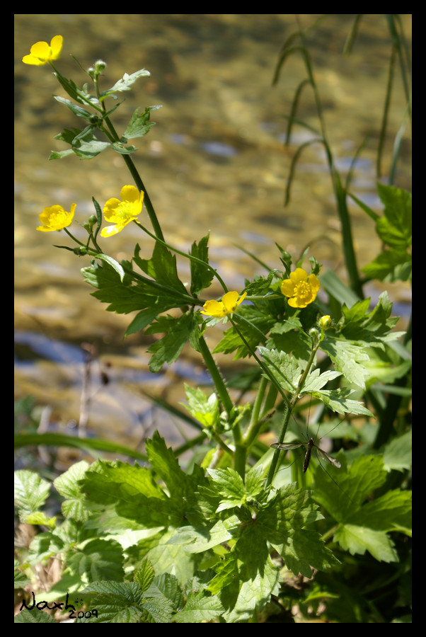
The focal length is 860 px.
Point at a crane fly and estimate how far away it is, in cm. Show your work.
Location: (308, 452)
Edge pixels: (274, 442), (341, 465)
Span in pixels = sqrt((341 - 274)**2 + (465 - 442)**2) = 71 px
Physical span ~ 3.7 cm
Depth = focal length * physical span / span in pixels = 860 * 3.7 / 71 = 44.8 cm
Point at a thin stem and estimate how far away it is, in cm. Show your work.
Location: (138, 185)
Edge pixels: (102, 102), (163, 240)
Span in pixels = sqrt((163 - 102)**2 + (240 - 102)**2) = 151 px
Physical span ~ 8.3 cm
Depth = focal length * physical span / span in pixels = 860 * 8.3 / 151 = 47.3 cm
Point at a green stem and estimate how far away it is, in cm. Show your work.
Location: (290, 410)
Edge pixels: (266, 483), (318, 334)
Span in pixels = sqrt((318 - 266)**2 + (483 - 334)**2) = 158 px
Physical span ~ 8.3 cm
Depth = focal length * physical span / span in pixels = 860 * 8.3 / 158 = 45.2 cm
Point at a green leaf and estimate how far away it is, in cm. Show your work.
Location: (295, 531)
Edge pixels: (278, 491), (311, 575)
Span in pixels = sqrt((311 - 278)**2 + (575 - 491)**2) = 90 px
Physical span ~ 4.9 cm
Depth = focal length * physical span / span in pixels = 860 * 4.9 / 90 = 46.8 cm
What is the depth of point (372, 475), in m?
0.56
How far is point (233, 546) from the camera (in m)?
0.46
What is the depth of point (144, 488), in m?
0.53
